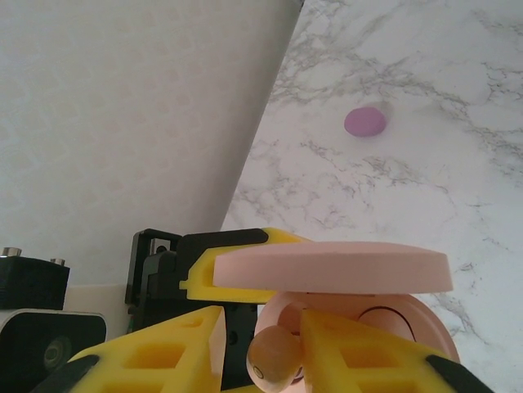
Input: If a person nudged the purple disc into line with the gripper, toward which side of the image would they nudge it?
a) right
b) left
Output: b
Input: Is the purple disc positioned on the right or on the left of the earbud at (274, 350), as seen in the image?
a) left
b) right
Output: b
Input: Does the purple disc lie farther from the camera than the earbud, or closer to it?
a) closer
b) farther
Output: b
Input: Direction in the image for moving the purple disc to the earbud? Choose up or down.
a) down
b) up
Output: a
